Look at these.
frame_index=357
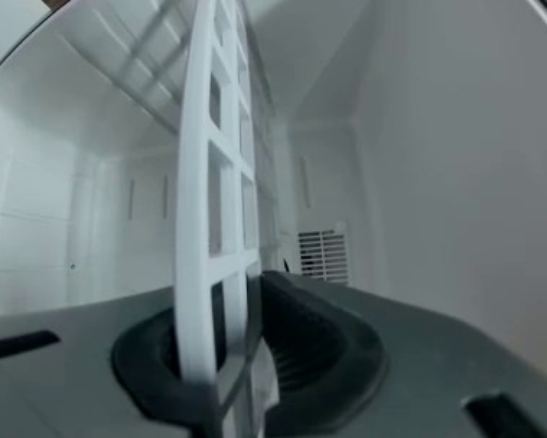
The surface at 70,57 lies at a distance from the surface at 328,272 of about 31.7 centimetres.
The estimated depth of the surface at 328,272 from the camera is 22.5 centimetres.
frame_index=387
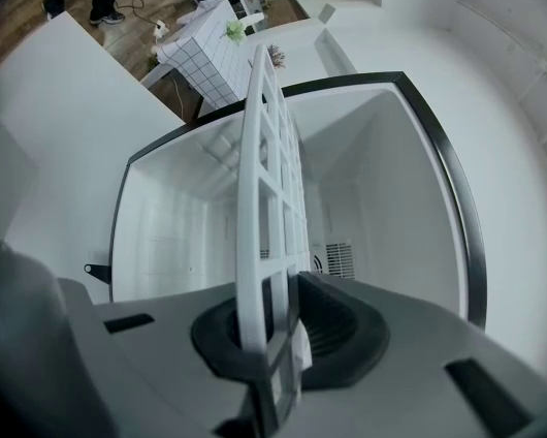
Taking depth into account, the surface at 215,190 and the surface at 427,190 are 35.5 centimetres apart.
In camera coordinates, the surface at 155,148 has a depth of 19.9 centimetres.
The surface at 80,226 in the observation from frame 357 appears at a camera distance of 25.8 centimetres.
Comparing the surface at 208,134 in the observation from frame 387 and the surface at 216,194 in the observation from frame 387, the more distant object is the surface at 216,194 in the observation from frame 387.
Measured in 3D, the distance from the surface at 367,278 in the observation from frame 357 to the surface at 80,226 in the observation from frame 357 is 38.2 centimetres.
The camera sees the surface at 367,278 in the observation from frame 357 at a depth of 21.9 centimetres.
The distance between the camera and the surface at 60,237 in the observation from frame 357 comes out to 23.4 centimetres.
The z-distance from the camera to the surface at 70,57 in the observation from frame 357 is 10.4 centimetres.
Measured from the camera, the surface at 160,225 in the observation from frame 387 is 30.3 centimetres away.
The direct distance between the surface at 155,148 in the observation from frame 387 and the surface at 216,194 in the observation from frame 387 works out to 16.6 centimetres.
